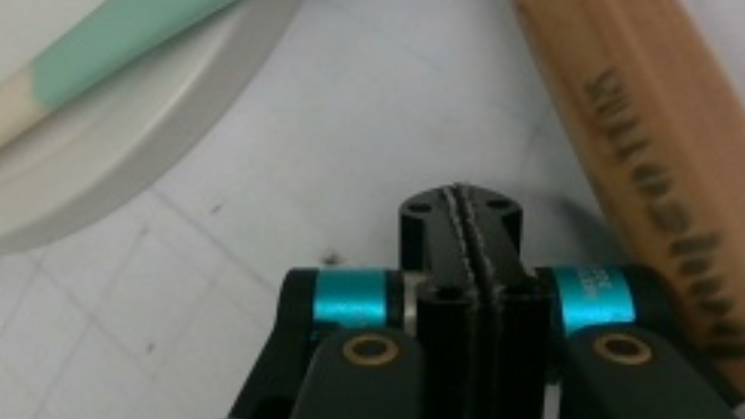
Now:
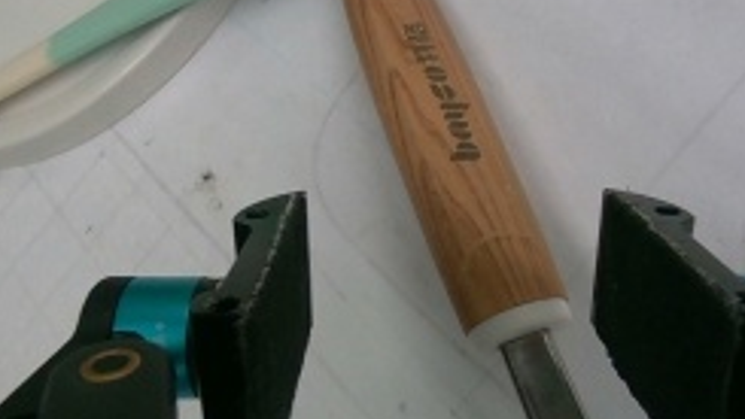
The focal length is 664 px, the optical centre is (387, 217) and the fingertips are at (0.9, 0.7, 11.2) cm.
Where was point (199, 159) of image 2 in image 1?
[309, 232]
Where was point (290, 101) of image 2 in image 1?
[453, 131]
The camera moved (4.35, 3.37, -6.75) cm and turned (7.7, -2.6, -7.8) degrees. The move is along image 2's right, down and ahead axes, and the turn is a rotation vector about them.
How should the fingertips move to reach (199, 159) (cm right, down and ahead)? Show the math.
Same point in image 1: (309, 232)
Lens distortion: small
With the camera's turn undone = (309, 232) rotated by (-7.7, 2.6, 7.8) degrees = (331, 313)
Parallax in y = 313 - 159 = 154 px
Pixels from centre = 313 - 217 = 96 px
Depth = (focal length * move down - pixels from centre * move ahead) / parallax = (664 * 3.37 - 96 * (-6.75)) / 154 = (2237.68 - (-648)) / 154 = 2885.68 / 154 = 18.7 cm
Right of the camera = (x - centre x) * depth / focal length = (199 - 387) * 18.7 / 664 = -5.3 cm
Down from the camera = (y - centre y) * depth / focal length = (159 - 217) * 18.7 / 664 = -1.6 cm
Offset = (right, down, depth) - fingertips = (-5.3, -1.6, 18.7) - (0.9, 0.7, 11.2) = (-6.2, -2.3, 7.5) cm
Between the fingers? no
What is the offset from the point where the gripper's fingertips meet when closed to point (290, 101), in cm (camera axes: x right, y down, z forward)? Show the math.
Same point in image 1: (453, 131)
Lens distortion: small
With the camera's turn undone = (453, 131) rotated by (-7.7, 2.6, 7.8) degrees = (488, 232)
Parallax in x = 488 - 290 = 198 px
Pixels from centre = 488 - 387 = 101 px
Depth = (focal length * move right - pixels from centre * move ahead) / parallax = (664 * 4.35 - 101 * (-6.75)) / 198 = (2888.4 - (-681.75)) / 198 = 3570.15 / 198 = 18.0 cm
Right of the camera = (x - centre x) * depth / focal length = (290 - 387) * 18.0 / 664 = -2.6 cm
Down from the camera = (y - centre y) * depth / focal length = (101 - 217) * 18.0 / 664 = -3.1 cm
Offset = (right, down, depth) - fingertips = (-2.6, -3.1, 18.0) - (0.9, 0.7, 11.2) = (-3.5, -3.8, 6.8) cm
Between the fingers? no
